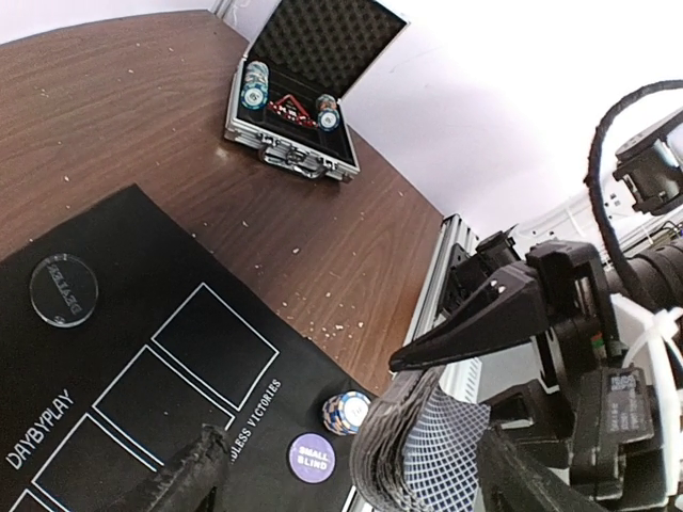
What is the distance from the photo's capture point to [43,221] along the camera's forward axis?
240 mm

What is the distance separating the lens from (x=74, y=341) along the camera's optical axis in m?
0.216

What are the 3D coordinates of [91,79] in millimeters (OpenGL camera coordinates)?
(-342, 245, -341)

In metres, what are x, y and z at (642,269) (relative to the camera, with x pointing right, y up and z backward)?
(0.137, -0.001, -0.131)

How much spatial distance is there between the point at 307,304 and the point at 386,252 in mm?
187

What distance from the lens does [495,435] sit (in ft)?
0.272

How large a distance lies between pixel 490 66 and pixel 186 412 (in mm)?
700

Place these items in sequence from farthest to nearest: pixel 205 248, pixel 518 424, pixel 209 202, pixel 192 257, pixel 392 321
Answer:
pixel 392 321 → pixel 209 202 → pixel 205 248 → pixel 192 257 → pixel 518 424

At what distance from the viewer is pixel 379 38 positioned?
52.8 centimetres

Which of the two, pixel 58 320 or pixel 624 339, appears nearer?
pixel 624 339

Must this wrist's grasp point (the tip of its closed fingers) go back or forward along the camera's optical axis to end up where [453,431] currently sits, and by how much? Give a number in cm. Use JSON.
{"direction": "forward", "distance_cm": 4.0}

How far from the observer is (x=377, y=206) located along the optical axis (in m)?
0.587

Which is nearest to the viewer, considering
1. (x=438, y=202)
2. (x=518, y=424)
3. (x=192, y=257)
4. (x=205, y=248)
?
(x=518, y=424)

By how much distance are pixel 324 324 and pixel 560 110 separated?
0.581 meters

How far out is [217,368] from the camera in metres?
0.286

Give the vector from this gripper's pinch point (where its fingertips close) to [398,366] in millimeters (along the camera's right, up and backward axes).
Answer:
(20, 8, -62)

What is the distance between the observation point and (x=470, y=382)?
0.498 metres

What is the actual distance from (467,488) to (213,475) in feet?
0.304

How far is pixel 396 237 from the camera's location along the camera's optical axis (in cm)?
57.7

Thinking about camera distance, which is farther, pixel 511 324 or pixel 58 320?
pixel 58 320

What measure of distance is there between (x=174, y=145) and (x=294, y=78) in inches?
11.54

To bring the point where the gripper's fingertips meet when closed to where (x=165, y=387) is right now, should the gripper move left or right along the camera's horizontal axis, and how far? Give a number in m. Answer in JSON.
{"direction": "left", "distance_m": 0.150}

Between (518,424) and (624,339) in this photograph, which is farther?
(518,424)

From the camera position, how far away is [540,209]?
67.4 centimetres

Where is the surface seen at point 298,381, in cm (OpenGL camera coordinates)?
(-5.1, -11.0, -33.0)

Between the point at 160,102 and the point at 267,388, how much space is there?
387 mm

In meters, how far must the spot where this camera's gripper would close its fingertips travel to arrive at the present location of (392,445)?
0.022
